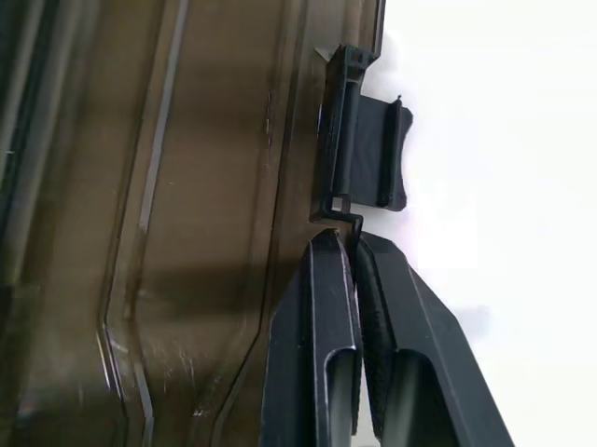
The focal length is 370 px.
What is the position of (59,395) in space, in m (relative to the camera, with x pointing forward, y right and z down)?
(0.081, -0.052, 0.039)

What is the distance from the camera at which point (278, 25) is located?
0.361ft

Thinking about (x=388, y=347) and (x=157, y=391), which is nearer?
(x=388, y=347)

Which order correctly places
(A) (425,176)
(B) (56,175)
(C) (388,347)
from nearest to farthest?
1. (C) (388,347)
2. (B) (56,175)
3. (A) (425,176)

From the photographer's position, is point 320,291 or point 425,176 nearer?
point 320,291

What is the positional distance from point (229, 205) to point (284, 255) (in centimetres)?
2.0

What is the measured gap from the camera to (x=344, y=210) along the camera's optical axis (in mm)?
99

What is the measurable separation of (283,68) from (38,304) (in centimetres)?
8.8

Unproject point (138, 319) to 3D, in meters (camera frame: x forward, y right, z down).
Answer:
(0.088, -0.037, 0.023)

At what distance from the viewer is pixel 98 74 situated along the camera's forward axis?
9.1 centimetres

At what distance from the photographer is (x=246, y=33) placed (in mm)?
106

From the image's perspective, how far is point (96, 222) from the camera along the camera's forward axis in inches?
3.46

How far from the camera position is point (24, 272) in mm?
83

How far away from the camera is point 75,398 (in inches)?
3.23

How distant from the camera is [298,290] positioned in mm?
72

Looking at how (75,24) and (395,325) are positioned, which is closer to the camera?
(395,325)

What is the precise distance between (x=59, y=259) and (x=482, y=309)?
128mm

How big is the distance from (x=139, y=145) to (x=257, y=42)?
0.151 ft

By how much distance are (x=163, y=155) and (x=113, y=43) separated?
0.104 feet

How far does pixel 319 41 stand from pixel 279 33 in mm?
13

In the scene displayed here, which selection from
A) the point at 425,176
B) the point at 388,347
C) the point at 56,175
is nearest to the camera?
the point at 388,347

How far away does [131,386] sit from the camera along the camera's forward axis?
0.279ft

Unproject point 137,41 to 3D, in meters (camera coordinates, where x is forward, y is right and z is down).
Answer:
(0.096, -0.041, -0.048)
